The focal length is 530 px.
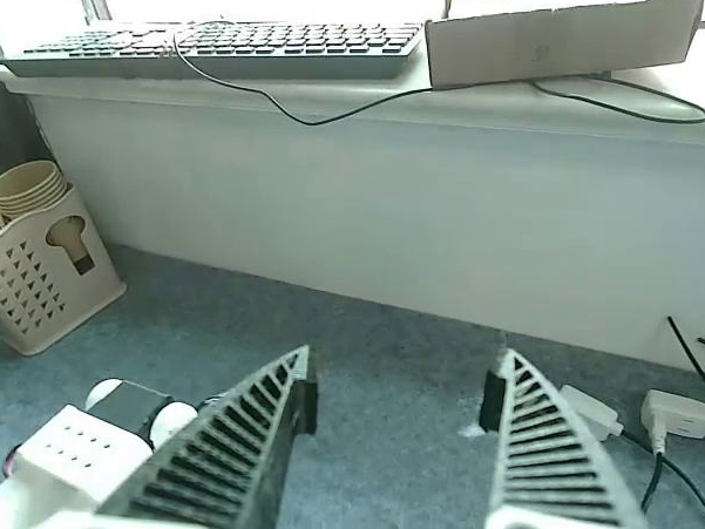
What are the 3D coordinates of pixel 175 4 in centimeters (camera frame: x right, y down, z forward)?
(-21.4, -31.6, 64.7)

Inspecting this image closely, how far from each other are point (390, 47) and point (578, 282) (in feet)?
0.886

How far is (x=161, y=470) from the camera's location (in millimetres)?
88

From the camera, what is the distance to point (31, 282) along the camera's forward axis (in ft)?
1.947

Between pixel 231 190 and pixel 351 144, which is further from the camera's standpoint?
pixel 231 190

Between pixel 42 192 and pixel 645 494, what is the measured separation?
2.131 feet

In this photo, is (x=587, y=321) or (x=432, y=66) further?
(x=587, y=321)

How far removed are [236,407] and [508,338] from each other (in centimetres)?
49.1

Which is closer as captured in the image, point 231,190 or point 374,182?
point 374,182

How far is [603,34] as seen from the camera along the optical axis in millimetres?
368

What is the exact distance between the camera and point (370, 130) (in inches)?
19.05

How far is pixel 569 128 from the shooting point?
38.4 cm

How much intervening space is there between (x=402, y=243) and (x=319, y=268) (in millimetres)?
124

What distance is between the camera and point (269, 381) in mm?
115

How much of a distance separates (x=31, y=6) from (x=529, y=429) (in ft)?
2.504

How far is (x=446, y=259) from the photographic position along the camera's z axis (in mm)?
541

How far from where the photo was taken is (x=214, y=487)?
0.087 m

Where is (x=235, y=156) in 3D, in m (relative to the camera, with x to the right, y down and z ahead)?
(-0.127, -0.117, 0.577)

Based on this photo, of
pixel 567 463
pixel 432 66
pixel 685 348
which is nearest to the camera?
pixel 567 463

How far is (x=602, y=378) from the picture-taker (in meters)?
0.500

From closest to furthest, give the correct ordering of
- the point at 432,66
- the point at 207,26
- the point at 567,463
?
the point at 567,463
the point at 432,66
the point at 207,26

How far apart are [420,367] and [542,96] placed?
28.4cm

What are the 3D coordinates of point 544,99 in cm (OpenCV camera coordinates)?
(13.8, -11.9, 38.1)
